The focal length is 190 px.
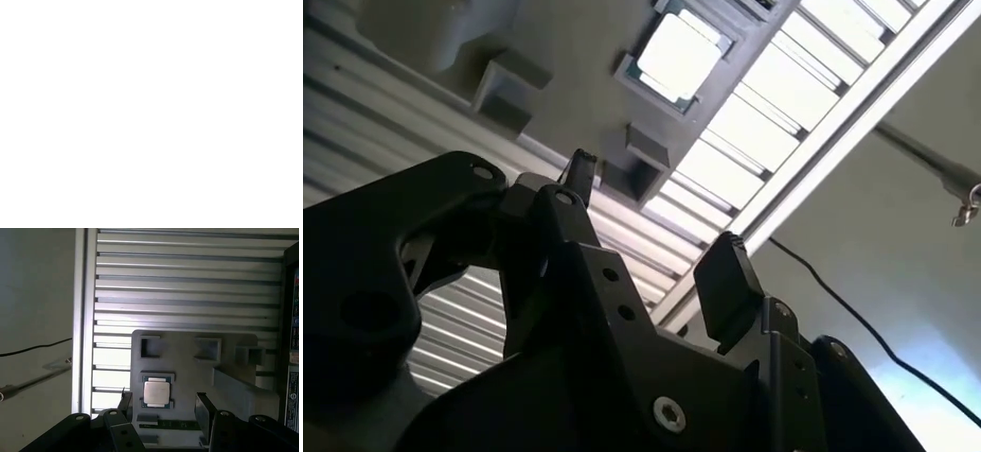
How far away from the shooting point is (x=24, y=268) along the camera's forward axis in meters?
1.150

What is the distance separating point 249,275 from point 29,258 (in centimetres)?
131.0

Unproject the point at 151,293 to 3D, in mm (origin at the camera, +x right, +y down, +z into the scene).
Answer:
(2, -85, 322)

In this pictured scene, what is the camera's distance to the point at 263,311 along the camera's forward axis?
0.319 metres

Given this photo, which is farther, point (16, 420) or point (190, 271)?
point (16, 420)

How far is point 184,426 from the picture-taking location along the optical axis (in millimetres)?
308

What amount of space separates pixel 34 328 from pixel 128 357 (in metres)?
1.091

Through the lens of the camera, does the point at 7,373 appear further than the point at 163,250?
Yes

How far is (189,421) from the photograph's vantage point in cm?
32.1

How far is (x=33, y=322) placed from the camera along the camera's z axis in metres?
1.160

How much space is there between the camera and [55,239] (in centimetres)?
113.8

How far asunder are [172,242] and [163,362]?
20.9cm

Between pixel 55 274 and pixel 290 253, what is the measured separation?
3.988ft

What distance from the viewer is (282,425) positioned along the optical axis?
3.77 inches

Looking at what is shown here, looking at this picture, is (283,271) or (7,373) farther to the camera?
(7,373)

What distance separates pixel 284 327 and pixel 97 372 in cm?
32.6

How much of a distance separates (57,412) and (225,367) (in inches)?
47.23

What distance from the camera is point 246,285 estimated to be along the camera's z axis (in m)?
0.318

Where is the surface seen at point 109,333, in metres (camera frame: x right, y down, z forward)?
(-0.071, -0.015, 0.327)

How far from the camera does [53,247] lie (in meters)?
1.141

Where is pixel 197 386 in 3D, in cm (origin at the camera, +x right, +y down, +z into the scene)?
(8.3, 7.7, 31.9)
